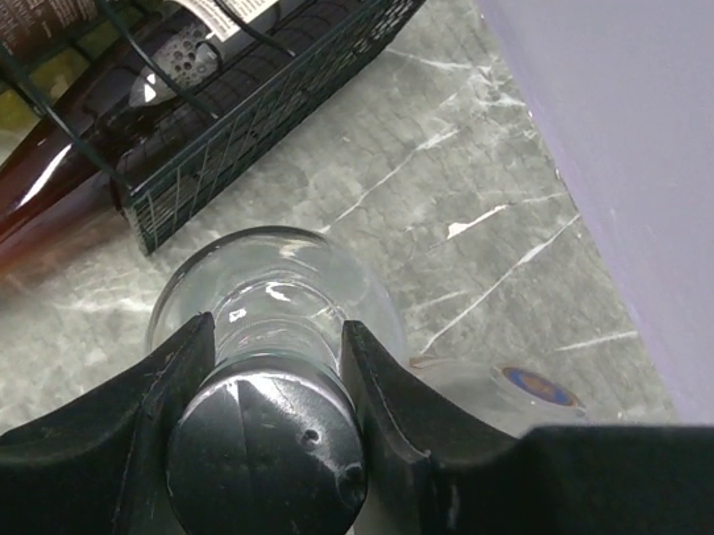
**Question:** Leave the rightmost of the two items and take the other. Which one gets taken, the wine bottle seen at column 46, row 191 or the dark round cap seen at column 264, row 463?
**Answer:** the wine bottle

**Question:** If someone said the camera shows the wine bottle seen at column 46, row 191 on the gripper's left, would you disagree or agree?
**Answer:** agree

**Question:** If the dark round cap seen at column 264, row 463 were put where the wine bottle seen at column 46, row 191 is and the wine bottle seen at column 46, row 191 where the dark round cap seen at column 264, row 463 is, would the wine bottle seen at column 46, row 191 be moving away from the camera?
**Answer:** no

